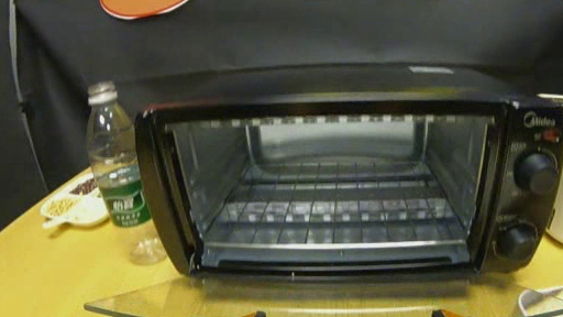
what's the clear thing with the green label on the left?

a plastic bottle

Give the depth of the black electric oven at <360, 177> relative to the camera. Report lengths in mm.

407

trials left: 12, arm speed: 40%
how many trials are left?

12 trials

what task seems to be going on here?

probably opening or closing the oven door

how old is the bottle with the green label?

can't tell from the photo

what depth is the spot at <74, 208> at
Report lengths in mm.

469

